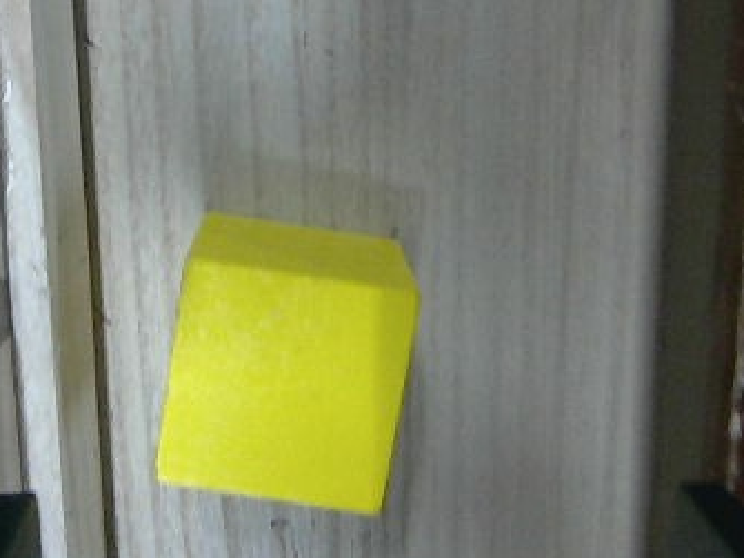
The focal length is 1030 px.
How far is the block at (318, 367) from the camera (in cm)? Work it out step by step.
Actual span ≈ 4.8 cm
Edges: (174, 345), (405, 381)
Span in the image = √((405 - 174)² + (381 - 345)²) = 234 px
Distance from the camera = focal length × actual span / span in the image = 1030 × 4.8 / 234 = 21.1 cm
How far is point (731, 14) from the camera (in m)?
0.167
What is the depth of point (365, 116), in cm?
25.3
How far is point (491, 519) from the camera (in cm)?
26.8
